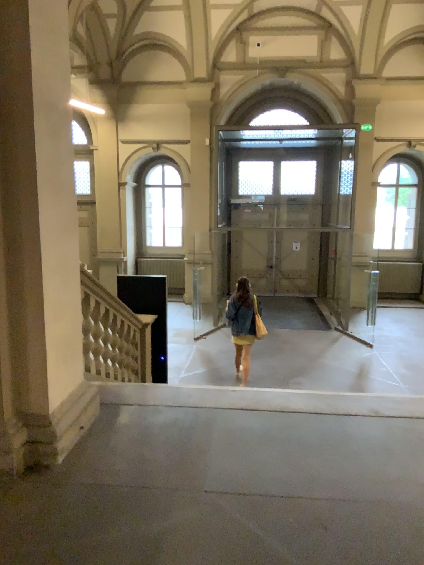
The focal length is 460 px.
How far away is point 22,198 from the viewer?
8.45ft

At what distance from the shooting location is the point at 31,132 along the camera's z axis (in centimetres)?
254

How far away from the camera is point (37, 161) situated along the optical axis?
259cm

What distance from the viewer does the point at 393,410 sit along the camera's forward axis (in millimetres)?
3354

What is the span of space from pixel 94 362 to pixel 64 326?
1.85 meters

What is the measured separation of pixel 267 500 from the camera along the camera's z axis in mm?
2359

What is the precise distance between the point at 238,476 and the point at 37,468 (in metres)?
1.14

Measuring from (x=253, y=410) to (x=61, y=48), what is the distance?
2639mm

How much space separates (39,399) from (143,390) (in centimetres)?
117

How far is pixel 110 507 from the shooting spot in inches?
90.2

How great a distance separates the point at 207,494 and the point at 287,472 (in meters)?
0.49

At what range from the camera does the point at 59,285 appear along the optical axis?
282cm

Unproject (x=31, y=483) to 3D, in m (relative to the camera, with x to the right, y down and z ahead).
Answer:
(-0.98, 1.09, 2.50)

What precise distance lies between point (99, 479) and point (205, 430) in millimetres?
800

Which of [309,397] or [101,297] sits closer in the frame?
[309,397]

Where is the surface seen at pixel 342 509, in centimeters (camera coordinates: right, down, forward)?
(64, 114, 230)

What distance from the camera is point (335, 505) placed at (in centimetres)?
233

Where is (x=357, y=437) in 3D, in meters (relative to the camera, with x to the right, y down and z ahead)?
(0.94, 1.02, 3.02)

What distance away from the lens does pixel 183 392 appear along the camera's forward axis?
370cm
